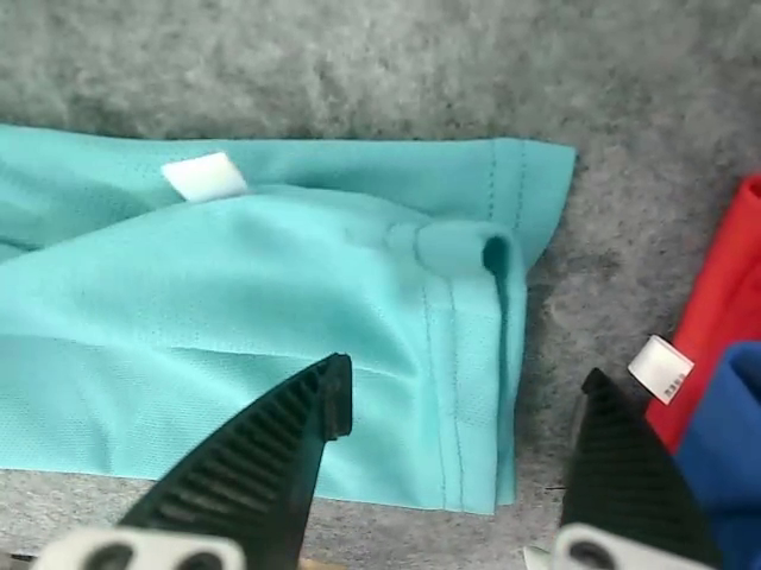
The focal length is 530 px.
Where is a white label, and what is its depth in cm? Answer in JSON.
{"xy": [203, 175], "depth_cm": 12.9}
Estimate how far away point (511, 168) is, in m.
0.13
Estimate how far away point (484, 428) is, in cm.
17.5
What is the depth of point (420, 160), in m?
0.13
